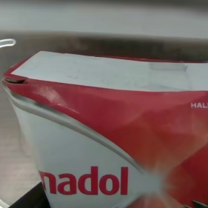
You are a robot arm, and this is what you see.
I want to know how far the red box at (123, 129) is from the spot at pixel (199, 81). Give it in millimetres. 27 millimetres
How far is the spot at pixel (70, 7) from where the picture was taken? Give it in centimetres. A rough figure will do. 11 centimetres
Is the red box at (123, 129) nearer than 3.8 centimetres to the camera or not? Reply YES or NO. NO
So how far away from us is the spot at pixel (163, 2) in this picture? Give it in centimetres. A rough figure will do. 10 centimetres
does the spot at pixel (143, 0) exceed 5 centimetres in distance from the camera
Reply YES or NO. YES
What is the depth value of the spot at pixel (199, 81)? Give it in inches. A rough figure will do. 3 inches
